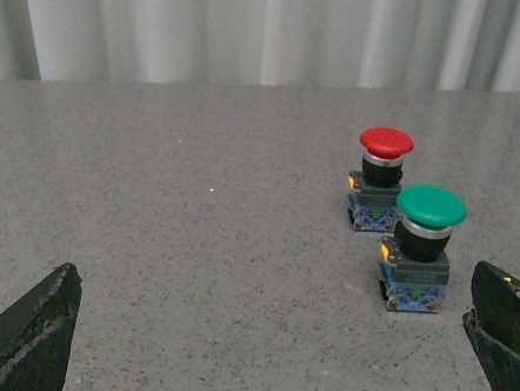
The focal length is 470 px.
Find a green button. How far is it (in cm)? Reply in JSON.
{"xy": [431, 206], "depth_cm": 25.7}
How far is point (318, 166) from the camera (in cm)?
45.5
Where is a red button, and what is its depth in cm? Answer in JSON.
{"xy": [384, 141], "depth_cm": 33.8}
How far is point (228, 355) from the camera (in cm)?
26.3
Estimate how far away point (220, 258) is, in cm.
33.5
